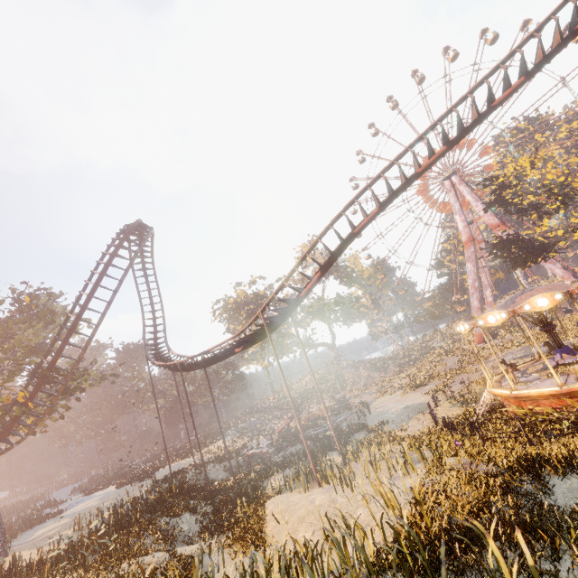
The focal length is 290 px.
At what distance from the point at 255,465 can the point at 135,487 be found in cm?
1457

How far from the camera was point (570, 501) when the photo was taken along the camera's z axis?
723cm

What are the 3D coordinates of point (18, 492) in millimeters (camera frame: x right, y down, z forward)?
(-63644, 47919, 68000)

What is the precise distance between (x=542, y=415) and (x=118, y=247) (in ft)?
90.1

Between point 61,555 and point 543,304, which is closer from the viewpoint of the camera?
point 543,304

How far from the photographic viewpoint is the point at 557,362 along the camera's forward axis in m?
14.5

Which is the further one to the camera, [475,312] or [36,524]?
[475,312]

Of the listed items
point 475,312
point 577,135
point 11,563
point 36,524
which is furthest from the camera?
point 577,135

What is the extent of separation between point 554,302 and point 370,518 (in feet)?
37.2

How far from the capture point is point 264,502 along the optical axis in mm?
14211

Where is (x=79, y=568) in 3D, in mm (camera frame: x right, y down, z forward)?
(-9661, 12861, 13297)

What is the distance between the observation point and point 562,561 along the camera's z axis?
4.85 meters

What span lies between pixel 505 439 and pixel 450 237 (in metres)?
55.7

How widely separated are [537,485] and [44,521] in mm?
41840

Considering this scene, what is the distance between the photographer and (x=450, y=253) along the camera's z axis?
191ft

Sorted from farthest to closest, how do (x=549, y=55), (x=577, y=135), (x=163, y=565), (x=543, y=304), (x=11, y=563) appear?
(x=577, y=135) → (x=11, y=563) → (x=549, y=55) → (x=543, y=304) → (x=163, y=565)

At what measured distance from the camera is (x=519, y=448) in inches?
485

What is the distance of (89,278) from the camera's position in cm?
2178

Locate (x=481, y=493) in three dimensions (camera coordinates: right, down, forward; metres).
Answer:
(5.57, 5.91, 8.34)

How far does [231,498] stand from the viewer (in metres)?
18.3

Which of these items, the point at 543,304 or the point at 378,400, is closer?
the point at 543,304

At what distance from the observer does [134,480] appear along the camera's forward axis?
32.4 m

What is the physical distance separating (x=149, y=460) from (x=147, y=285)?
1369 inches
